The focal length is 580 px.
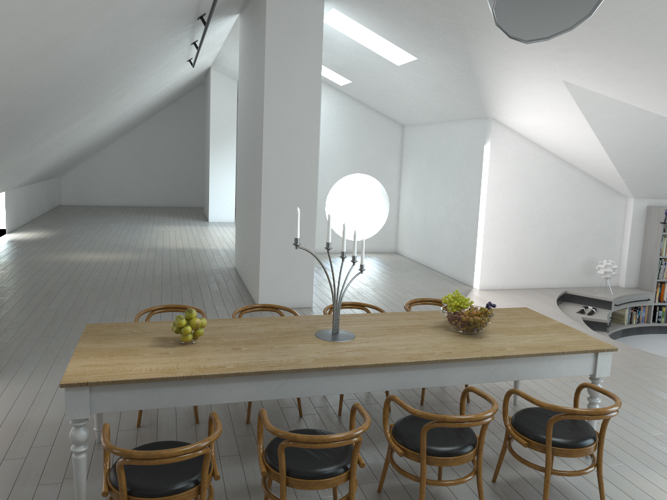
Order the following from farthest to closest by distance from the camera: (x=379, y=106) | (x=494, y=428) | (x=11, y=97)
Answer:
(x=379, y=106) → (x=11, y=97) → (x=494, y=428)

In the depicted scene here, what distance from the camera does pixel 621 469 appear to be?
3.80m

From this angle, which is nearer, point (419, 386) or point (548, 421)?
point (548, 421)

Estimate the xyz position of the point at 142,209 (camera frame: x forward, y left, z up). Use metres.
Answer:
(18.10, 5.99, 0.71)

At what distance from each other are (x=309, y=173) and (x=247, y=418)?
3.69 m

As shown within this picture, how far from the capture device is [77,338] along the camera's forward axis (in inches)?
233

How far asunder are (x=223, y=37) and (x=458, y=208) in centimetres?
550

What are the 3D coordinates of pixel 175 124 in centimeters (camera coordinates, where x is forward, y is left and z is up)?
(1909, 522, 357)

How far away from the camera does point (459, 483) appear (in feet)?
9.86

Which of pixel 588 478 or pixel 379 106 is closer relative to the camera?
pixel 588 478

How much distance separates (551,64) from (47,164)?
1064 cm

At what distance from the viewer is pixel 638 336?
30.2 ft

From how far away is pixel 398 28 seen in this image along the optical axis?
6833 mm

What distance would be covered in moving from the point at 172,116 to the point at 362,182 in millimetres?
6638

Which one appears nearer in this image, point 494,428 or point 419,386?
point 419,386

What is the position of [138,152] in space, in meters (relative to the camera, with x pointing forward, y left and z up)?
(18.89, 6.38, 2.62)

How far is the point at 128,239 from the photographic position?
40.4 ft

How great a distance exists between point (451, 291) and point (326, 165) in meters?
3.97

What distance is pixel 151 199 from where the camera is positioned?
63.0ft

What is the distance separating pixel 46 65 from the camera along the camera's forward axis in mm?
4812

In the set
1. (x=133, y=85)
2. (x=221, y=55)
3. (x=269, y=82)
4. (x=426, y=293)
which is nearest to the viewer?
(x=269, y=82)

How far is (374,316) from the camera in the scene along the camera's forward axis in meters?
4.27

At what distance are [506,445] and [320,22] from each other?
5.34 m
